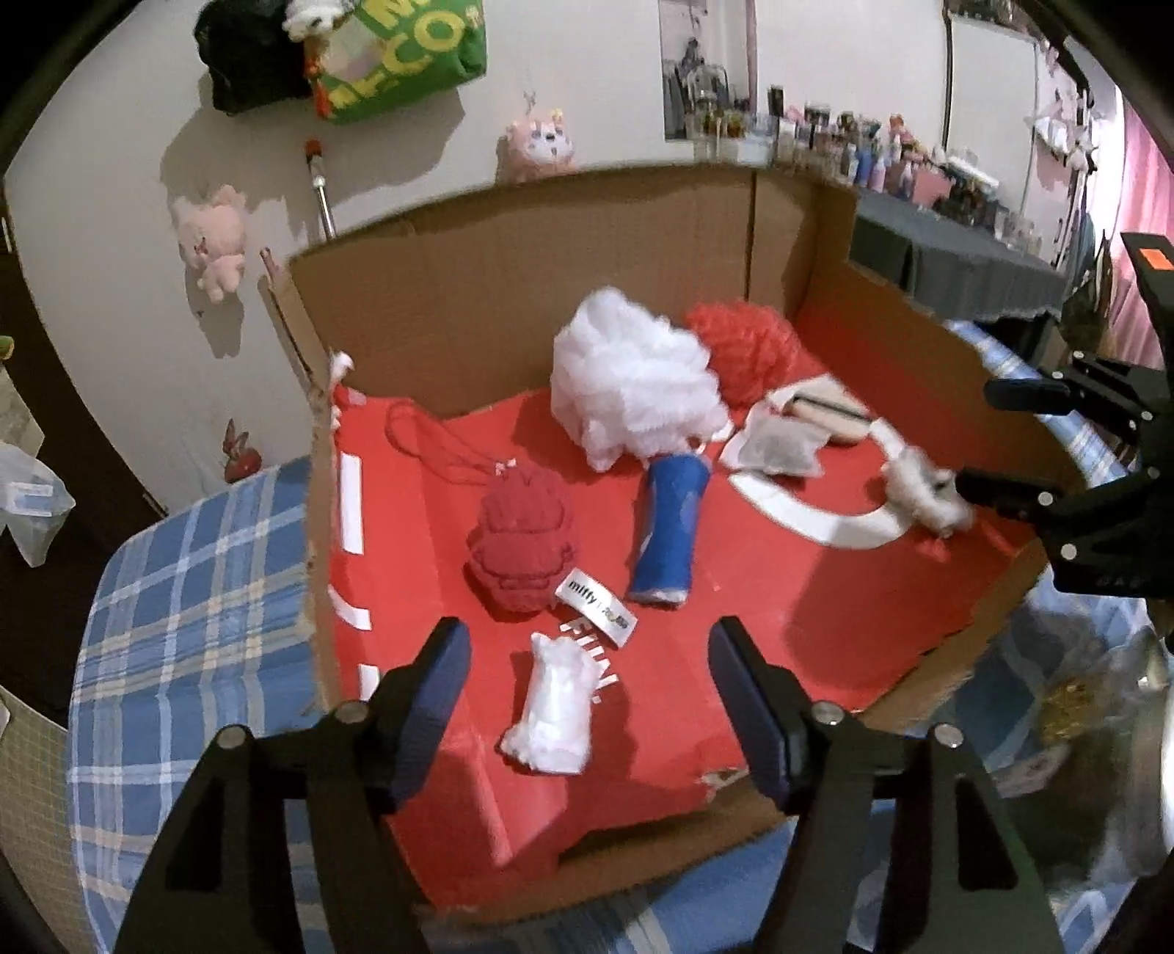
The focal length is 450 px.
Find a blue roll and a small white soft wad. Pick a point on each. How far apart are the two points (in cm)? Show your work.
Blue roll: at (670, 532), depth: about 19.1 cm
Small white soft wad: at (556, 714), depth: about 14.0 cm
Difference across the image: about 7.5 cm
Depth difference = 19.1 - 14.0 = 5.1 cm
Distance = sqrt(difference across the image^2 + depth difference^2) = sqrt(7.5^2 + 5.1^2) = 9.1 cm
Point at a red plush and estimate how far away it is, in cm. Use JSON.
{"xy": [522, 539], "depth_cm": 18.0}
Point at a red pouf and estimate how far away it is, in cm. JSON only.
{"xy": [749, 352], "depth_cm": 23.7}
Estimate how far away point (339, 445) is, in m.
0.197
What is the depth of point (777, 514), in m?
0.212
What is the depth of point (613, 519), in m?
0.218
